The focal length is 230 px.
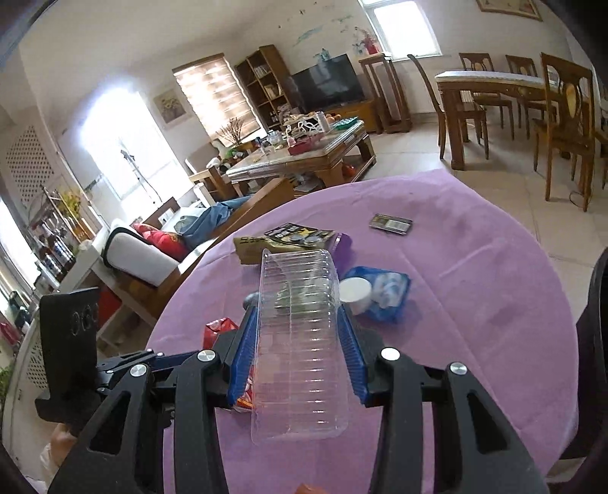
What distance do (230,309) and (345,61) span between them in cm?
342.2

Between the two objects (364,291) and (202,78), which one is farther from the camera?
(202,78)

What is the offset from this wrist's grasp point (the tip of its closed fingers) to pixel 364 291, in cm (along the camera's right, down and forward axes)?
(5.6, -0.5, 6.5)

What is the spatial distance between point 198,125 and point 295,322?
3869mm

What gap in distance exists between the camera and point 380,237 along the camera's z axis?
277mm

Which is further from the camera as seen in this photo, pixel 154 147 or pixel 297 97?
pixel 297 97

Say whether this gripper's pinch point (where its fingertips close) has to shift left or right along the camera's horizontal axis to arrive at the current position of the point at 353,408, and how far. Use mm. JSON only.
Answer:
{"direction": "right", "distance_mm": 42}

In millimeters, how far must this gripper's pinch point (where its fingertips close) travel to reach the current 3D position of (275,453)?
129

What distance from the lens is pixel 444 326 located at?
6.42 inches

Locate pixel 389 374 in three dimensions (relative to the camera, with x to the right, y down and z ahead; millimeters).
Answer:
(29, 38, 63)

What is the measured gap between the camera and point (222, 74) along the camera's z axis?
306.2cm

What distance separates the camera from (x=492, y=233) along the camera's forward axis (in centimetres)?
19.3

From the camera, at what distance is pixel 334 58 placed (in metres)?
2.35

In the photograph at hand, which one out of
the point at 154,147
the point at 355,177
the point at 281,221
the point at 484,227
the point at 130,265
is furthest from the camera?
the point at 154,147

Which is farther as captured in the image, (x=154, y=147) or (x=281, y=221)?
(x=154, y=147)

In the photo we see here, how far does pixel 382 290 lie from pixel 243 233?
30.0 centimetres

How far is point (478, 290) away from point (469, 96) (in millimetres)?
2844

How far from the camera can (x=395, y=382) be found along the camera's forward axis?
0.06 metres

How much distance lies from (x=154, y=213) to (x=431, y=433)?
2923 millimetres

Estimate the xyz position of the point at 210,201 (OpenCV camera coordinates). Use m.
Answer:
(-1.147, -0.691, 2.868)

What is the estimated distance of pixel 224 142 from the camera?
332.4cm

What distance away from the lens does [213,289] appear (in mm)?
345

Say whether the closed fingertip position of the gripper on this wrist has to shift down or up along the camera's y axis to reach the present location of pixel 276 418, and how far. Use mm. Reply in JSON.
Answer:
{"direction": "down", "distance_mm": 32}

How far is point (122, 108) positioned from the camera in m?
2.11

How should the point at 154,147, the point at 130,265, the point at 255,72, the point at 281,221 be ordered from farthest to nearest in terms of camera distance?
the point at 255,72, the point at 154,147, the point at 130,265, the point at 281,221

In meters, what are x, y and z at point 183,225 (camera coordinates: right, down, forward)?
(-0.558, -0.142, 1.041)

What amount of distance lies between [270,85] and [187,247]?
361.4cm
